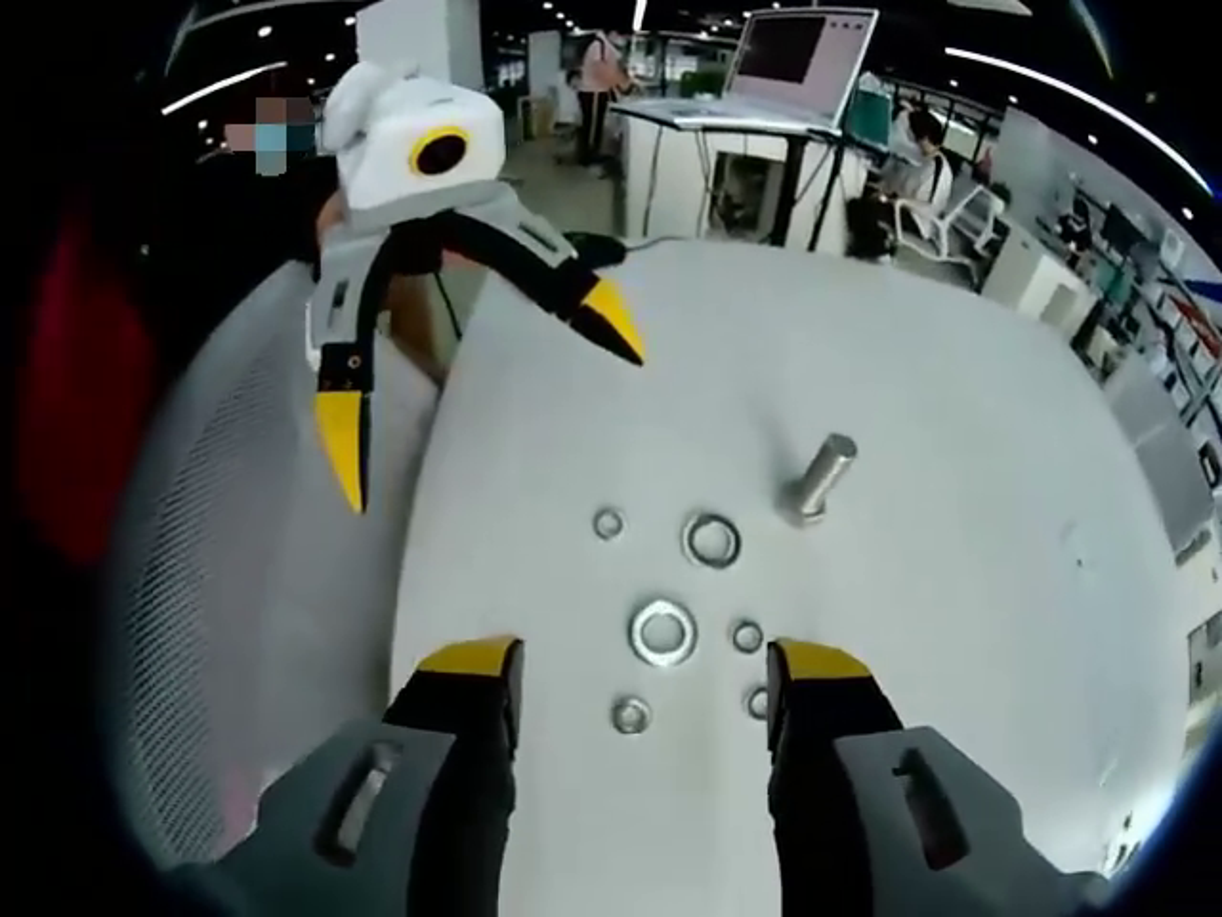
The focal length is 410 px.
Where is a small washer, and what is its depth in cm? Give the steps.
Location: (718, 554)
Edge pixels: (682, 532), (739, 548)
Size in pixels = √((739 − 682)² + (548 − 532)²) = 59 px
Actual size ≈ 3.5 cm
Distance = focal length × actual size ÷ size in pixels = 410 × 3.5 ÷ 59 = 24.3 cm
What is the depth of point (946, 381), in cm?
32.5
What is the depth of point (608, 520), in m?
0.24
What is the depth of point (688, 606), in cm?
20.7
